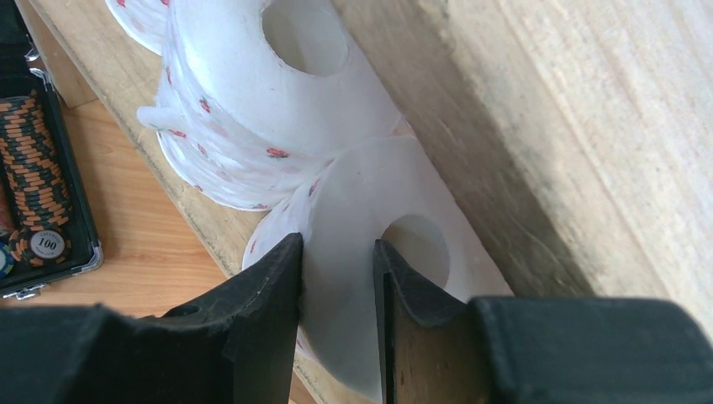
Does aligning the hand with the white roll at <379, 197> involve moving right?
yes

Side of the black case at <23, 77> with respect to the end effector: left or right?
left

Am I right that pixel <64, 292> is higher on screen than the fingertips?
no

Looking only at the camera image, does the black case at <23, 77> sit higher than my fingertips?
yes

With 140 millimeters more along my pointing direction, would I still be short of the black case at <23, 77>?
yes

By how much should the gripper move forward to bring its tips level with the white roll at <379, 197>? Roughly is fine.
13 millimeters

